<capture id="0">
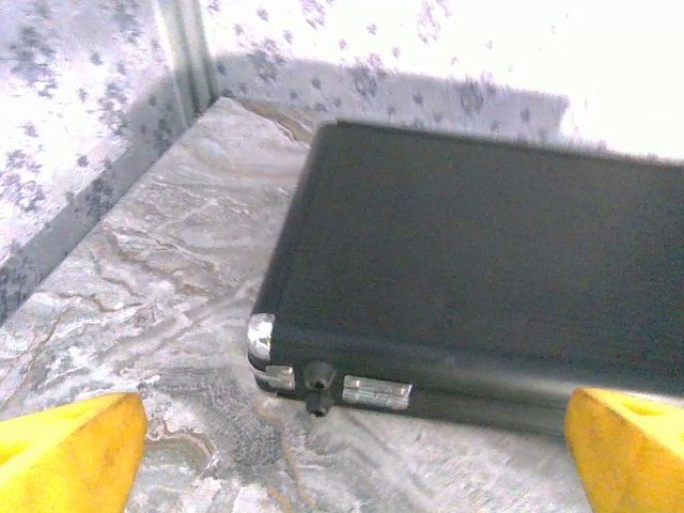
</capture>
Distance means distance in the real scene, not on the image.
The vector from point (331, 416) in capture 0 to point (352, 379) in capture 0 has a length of 4.6 cm.
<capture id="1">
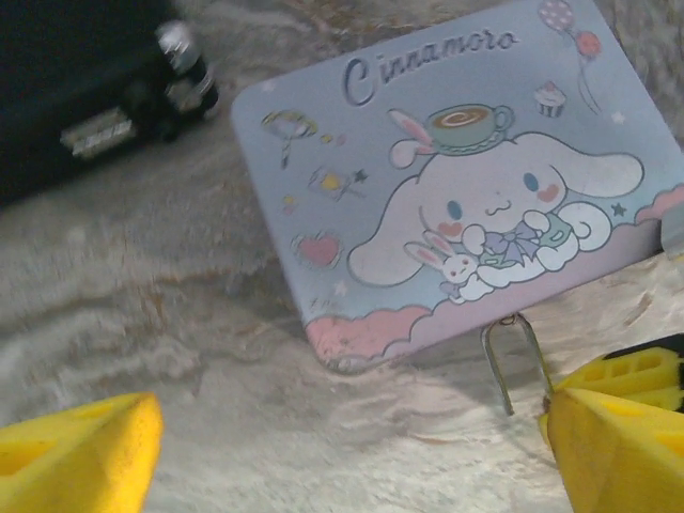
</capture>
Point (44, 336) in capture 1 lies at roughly 22.9 cm from the camera.
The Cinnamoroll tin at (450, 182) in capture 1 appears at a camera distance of 17.2 cm.
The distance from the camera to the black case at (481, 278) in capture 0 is 22.0 cm.
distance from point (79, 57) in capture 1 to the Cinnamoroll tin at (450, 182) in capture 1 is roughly 17.4 cm
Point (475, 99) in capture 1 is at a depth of 18.0 cm.
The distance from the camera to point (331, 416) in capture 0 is 23.2 cm.
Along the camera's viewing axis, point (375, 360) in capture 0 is 19.2 cm out.
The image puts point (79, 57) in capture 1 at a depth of 18.6 cm.
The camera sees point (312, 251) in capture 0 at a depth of 22.8 cm.
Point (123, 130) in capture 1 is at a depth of 22.2 cm.
